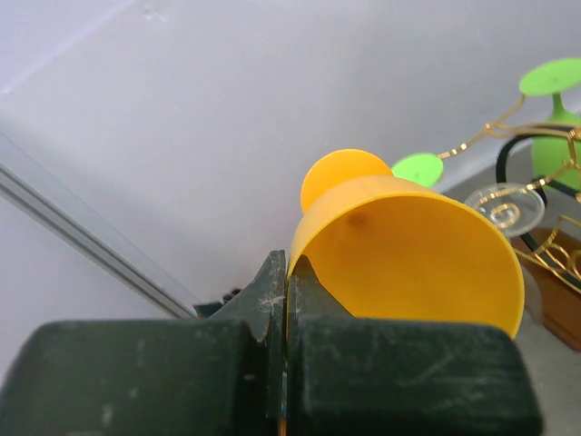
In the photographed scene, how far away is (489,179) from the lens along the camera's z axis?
2.339 ft

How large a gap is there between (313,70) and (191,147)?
0.249 m

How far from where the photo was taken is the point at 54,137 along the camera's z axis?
0.571 m

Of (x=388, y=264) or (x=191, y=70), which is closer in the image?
(x=388, y=264)

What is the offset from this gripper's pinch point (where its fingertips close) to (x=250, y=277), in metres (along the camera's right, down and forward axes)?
(-0.094, 0.118, 0.688)

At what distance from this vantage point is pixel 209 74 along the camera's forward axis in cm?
56.3

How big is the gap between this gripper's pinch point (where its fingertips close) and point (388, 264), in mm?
64

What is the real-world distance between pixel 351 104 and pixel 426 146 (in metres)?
0.196

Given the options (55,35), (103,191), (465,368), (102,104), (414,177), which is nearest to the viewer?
(465,368)

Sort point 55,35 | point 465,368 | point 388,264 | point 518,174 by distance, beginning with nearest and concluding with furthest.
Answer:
point 465,368 < point 388,264 < point 55,35 < point 518,174

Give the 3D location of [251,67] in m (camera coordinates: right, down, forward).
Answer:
(-0.064, -0.245, 0.570)

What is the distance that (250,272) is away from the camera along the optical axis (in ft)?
2.722

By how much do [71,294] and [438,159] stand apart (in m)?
0.618

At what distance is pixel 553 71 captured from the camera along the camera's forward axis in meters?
0.444

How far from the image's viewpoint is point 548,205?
61.2 centimetres

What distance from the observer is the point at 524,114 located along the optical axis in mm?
726

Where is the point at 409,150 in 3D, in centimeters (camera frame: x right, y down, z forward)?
(24.2, -14.1, 72.1)

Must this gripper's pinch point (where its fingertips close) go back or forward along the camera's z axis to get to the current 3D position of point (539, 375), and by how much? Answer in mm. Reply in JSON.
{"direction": "forward", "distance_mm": 316}

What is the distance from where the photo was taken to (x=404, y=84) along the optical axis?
2.093 feet

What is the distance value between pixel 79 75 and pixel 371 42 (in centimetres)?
46.1

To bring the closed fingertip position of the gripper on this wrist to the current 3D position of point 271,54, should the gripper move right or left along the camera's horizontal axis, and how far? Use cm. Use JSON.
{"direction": "left", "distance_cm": 2.8}

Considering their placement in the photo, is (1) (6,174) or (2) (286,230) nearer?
(1) (6,174)

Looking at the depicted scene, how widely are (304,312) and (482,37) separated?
712 mm

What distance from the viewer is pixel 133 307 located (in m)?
0.723

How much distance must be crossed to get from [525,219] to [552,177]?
13.8 cm

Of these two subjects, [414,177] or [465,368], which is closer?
[465,368]

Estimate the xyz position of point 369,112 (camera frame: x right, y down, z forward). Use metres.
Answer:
(0.146, -0.199, 0.657)
